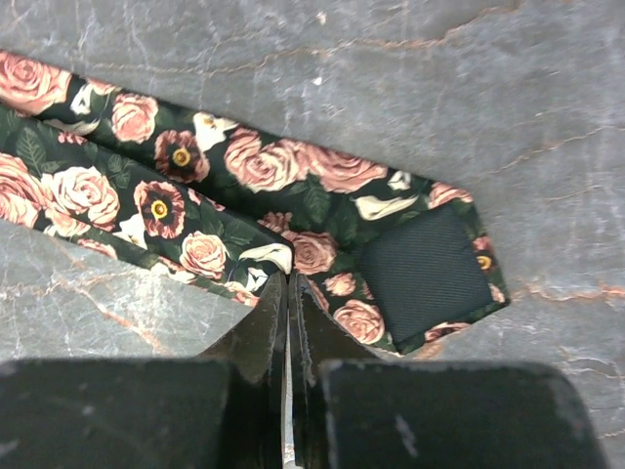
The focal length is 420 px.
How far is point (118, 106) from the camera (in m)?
0.169
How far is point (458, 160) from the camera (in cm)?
17.6
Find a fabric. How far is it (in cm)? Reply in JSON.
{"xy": [211, 200], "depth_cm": 16.0}
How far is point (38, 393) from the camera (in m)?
0.032
